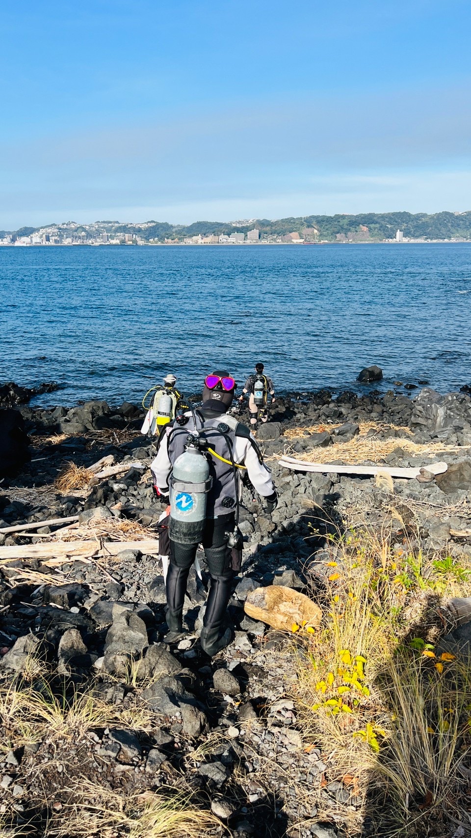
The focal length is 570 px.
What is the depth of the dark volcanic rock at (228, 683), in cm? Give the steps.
Edge pixels: (226, 669), (226, 694)
Physical size ≈ 21.3 cm
Apparent size = 694 - 669 = 25 px
Distance from the camera = focal length * physical size / apparent size = 570 * 21.3 / 25 = 485.6 cm
